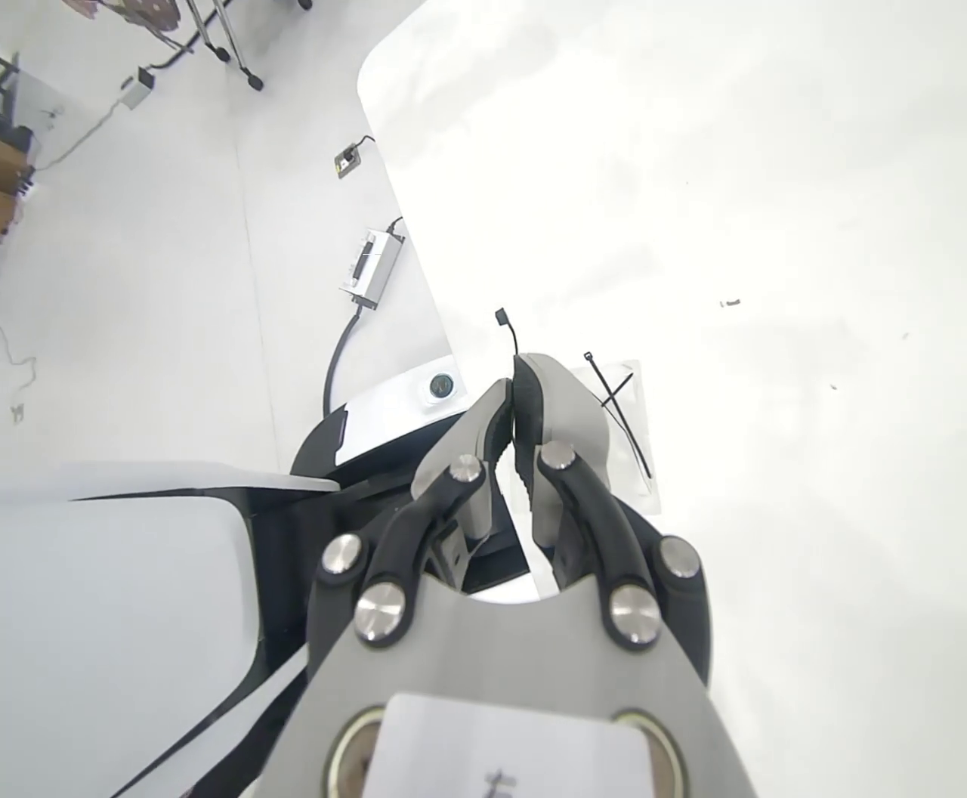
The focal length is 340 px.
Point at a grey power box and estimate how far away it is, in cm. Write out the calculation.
Pixel: (378, 253)
Edge pixels: (357, 300), (386, 231)
Size in the image = √((386 − 357)² + (300 − 231)²) = 75 px
Physical size ≈ 26.9 cm
Depth = focal length × physical size / size in the image = 340 × 26.9 / 75 = 121.9 cm
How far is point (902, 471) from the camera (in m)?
0.19
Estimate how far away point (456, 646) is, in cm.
5.4
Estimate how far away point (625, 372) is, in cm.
25.0
